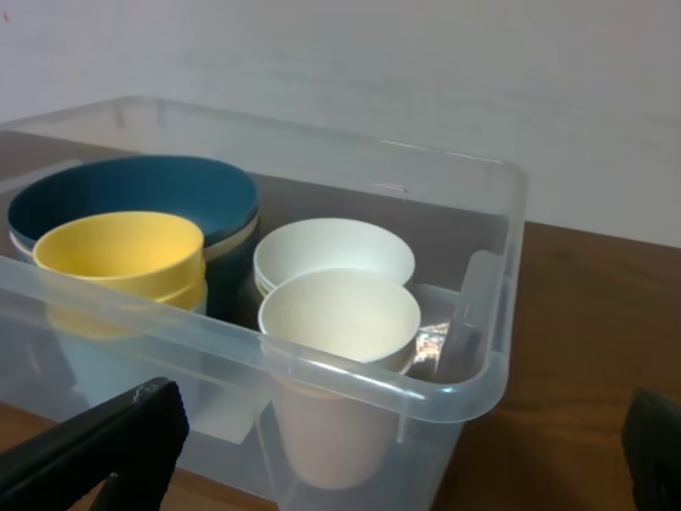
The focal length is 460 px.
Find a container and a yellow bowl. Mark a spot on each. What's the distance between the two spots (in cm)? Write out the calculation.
Container: pixel (444, 198), depth ≈ 39.5 cm
Yellow bowl: pixel (132, 250), depth ≈ 25.6 cm
Gap in the image plane ≈ 19.4 cm
Depth gap = 39.5 − 25.6 = 13.9 cm
Straight-line distance = √(gap in the image plane² + depth gap²) = √(19.4² + 13.9²) = 23.9 cm
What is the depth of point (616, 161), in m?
0.536
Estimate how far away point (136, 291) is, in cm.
20.9
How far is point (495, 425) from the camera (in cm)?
31.0
